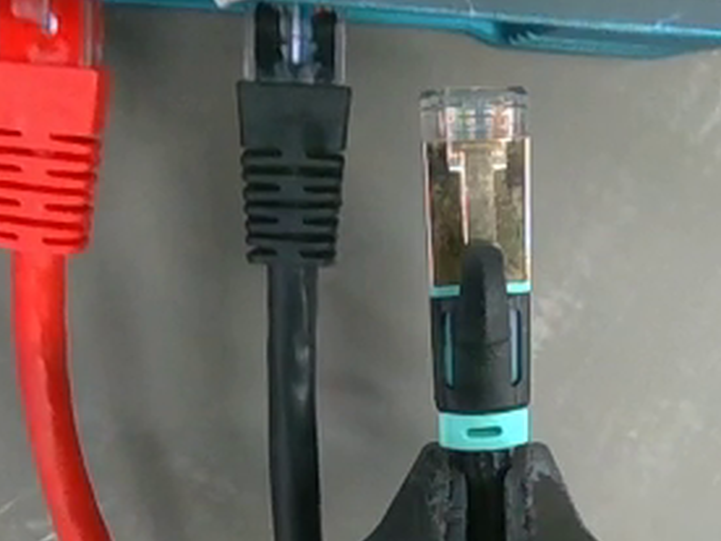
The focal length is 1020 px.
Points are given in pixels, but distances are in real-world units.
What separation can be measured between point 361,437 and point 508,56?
0.207ft

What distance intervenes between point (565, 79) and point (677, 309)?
1.64 inches

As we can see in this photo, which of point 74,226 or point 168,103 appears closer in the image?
point 74,226

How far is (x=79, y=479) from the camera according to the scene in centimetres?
13.7

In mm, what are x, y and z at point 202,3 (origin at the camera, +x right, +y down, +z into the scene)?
(-17, -29, 117)

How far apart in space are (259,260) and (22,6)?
0.124 feet

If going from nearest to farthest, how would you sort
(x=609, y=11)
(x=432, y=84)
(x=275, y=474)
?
(x=609, y=11), (x=275, y=474), (x=432, y=84)

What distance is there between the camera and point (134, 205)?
0.507ft

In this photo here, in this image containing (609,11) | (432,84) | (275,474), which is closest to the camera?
(609,11)

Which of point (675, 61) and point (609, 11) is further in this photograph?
point (675, 61)

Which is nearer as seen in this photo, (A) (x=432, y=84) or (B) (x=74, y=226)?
(B) (x=74, y=226)

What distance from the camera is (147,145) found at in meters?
0.154

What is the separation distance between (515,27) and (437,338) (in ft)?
0.128

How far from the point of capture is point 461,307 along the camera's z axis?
117 mm

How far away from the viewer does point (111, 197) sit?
15.4 centimetres

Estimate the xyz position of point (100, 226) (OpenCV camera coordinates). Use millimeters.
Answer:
(-37, -6, 155)

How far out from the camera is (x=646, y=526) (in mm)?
168

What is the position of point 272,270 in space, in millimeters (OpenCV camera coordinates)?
(-10, 0, 129)

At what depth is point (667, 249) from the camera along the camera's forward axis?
0.162 meters

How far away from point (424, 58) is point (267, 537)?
0.078 meters

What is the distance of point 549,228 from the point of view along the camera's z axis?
160 mm

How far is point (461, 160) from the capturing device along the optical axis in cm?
11.3

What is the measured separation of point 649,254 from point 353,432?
0.181 ft
